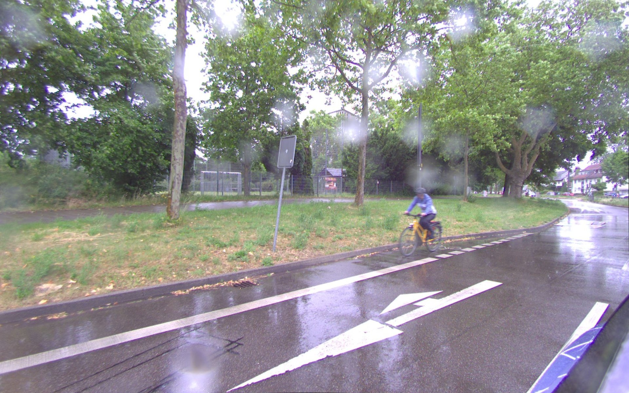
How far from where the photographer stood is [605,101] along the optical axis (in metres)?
22.5

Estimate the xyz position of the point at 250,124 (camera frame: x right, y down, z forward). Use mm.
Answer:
(-3332, -3627, 17972)

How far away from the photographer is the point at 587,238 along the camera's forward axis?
10592mm

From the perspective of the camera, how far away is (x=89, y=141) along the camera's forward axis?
1362 cm

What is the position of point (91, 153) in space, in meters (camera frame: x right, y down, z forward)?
(-9.78, -1.69, 14.52)

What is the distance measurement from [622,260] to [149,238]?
34.2 ft

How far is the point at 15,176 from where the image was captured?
43.0 ft

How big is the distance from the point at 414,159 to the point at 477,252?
83.0ft

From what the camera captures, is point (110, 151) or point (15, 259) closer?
point (15, 259)

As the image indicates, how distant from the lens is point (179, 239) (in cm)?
702

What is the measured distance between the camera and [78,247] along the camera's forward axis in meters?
5.92

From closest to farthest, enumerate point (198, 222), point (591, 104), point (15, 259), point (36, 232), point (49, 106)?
point (15, 259), point (36, 232), point (198, 222), point (49, 106), point (591, 104)

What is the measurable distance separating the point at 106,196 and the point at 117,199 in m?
0.51

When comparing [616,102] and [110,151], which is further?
[616,102]

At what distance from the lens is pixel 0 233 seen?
6.47 meters

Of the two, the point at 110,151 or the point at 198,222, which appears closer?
the point at 198,222

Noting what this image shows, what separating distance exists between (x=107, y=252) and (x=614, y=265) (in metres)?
9.93

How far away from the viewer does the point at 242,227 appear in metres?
8.70

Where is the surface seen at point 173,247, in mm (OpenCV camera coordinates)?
(-2717, 1047, 6465)

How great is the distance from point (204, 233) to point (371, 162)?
22.7 meters

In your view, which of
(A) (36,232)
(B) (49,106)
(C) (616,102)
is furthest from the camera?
(C) (616,102)

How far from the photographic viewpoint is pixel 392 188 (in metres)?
31.3

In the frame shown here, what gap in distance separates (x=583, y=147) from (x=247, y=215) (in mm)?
36273
